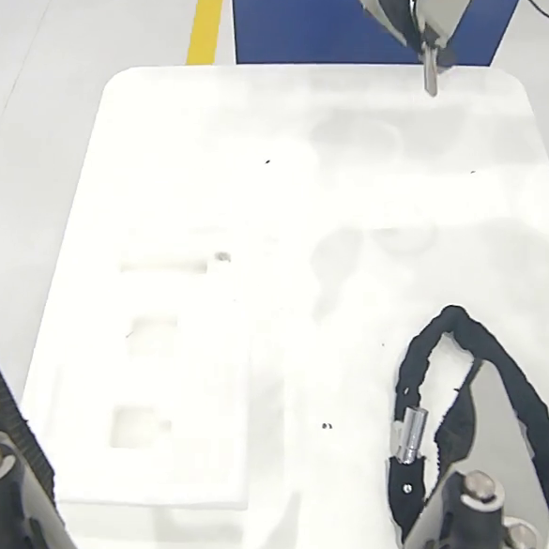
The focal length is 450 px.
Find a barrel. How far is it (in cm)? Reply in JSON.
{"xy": [409, 438], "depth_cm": 38.2}
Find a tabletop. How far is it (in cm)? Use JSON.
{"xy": [414, 213], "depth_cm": 52.7}
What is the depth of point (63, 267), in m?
0.474
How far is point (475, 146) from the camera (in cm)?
56.6
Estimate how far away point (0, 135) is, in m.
1.466
